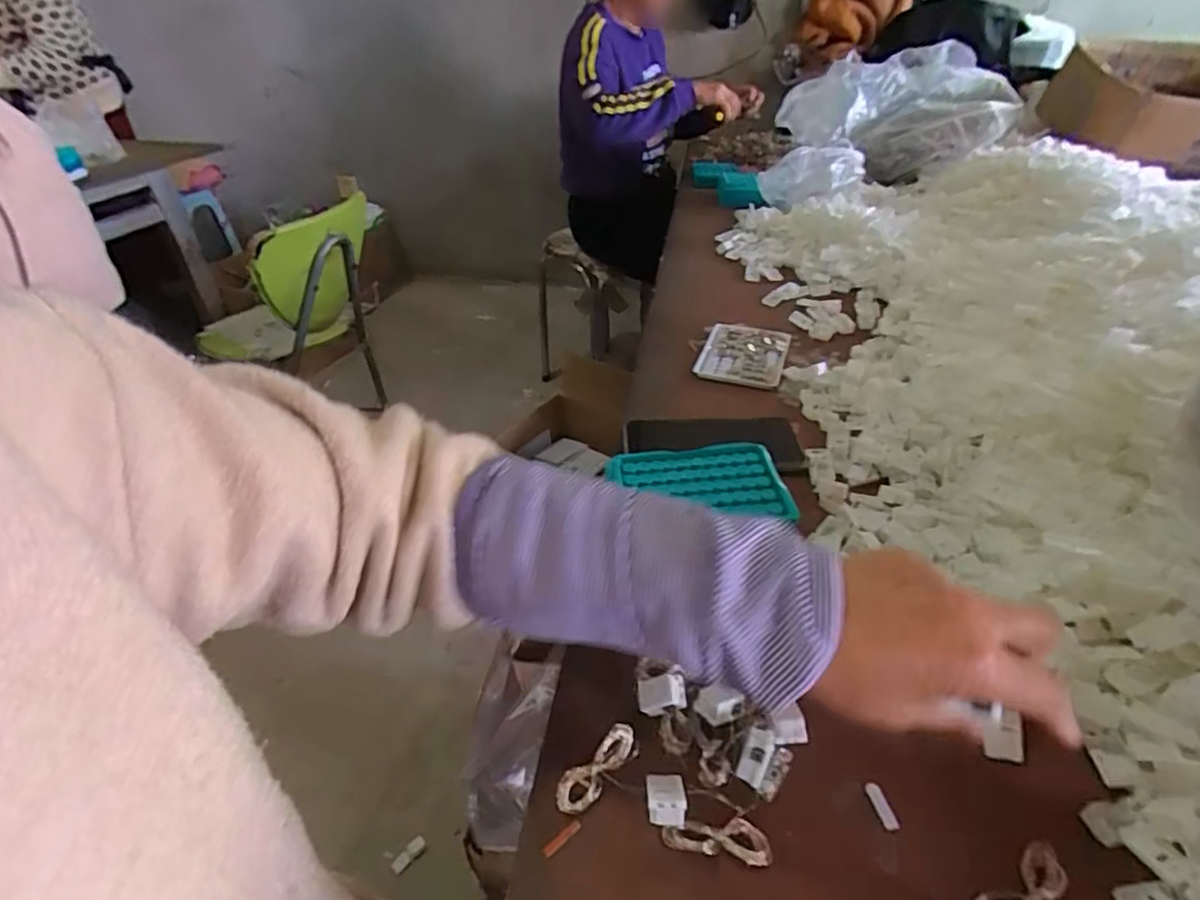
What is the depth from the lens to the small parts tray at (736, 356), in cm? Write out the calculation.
Edges: (699, 352), (784, 367)
Actual size across the view ≈ 10.3 cm
Size in the image = √((784 - 699)² + (367 - 352)²) = 86 px
Focal length ≈ 610 px
Distance from the camera = focal length · actual size / size in the image = 610 · 10.3 / 86 = 73.1 cm
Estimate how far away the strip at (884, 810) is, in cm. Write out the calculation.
Edges: (868, 782), (894, 831)
Actual size across the view ≈ 3.1 cm
Size in the image = √((894 - 868)² + (831 - 782)²) = 55 px
Distance from the camera = focal length · actual size / size in the image = 610 · 3.1 / 55 = 34.4 cm
